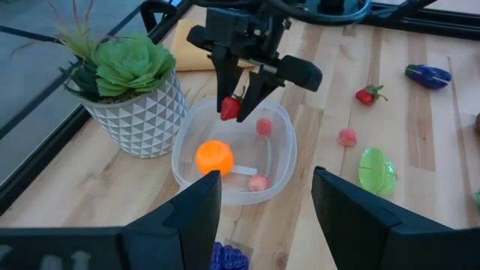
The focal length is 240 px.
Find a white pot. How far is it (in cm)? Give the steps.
Location: (134, 116)
Opposite edges: (104, 129), (186, 108)
Apparent size = sqrt((186 - 104)^2 + (129 - 108)^2) = 85 px
Real size ≈ 11.7 cm
Depth = focal length * real size / apparent size = 240 * 11.7 / 85 = 33.0 cm
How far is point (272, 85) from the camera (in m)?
0.33
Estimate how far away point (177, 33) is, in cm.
52.8
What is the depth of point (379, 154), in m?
0.34
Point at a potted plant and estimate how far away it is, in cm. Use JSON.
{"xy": [132, 89], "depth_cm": 30.5}
